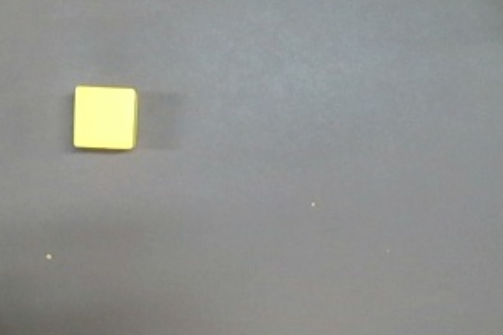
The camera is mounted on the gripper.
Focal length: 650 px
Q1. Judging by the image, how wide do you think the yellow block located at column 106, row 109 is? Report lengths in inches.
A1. Around 2.0 in, I'd say.

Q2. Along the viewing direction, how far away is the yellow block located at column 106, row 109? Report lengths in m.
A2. Around 0.527 m.

